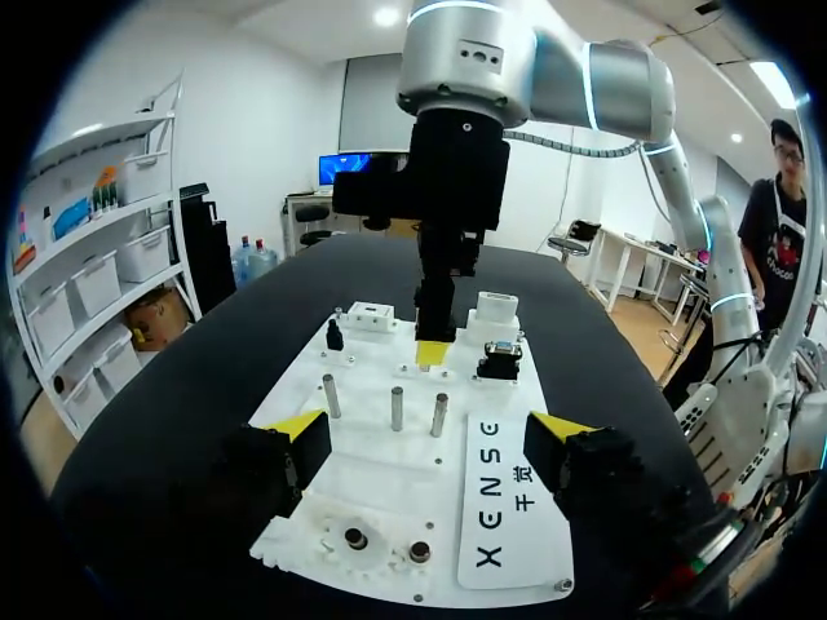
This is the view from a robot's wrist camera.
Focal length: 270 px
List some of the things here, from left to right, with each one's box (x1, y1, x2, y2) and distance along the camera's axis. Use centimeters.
white plastic board: [249, 319, 574, 608], 14.7 cm
black stool: [295, 204, 332, 247], 194.7 cm
computer monitor: [319, 154, 371, 189], 259.5 cm
metal peg: [323, 373, 341, 418], 18.2 cm
small black plug: [326, 319, 344, 351], 25.5 cm
white connector block: [346, 301, 395, 332], 31.8 cm
metal peg: [392, 386, 403, 431], 17.6 cm
metal peg: [430, 393, 448, 438], 17.2 cm
white connector block: [477, 292, 518, 324], 29.8 cm
black stool: [547, 220, 601, 265], 189.7 cm

